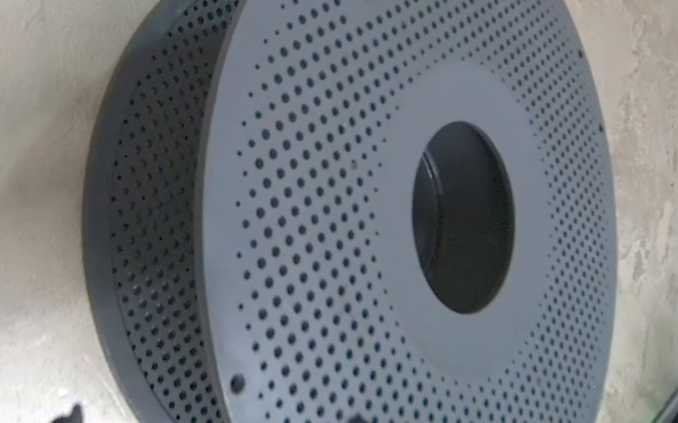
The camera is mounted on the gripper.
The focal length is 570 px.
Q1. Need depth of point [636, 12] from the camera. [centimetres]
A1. ~48.4 centimetres

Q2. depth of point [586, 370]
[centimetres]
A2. ~23.9 centimetres

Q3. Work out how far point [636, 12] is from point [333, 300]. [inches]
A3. ~17.4 inches

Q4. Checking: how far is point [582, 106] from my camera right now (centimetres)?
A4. ~24.4 centimetres

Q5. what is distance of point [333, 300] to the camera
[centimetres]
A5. ~14.3 centimetres

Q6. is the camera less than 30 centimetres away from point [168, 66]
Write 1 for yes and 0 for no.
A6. 1

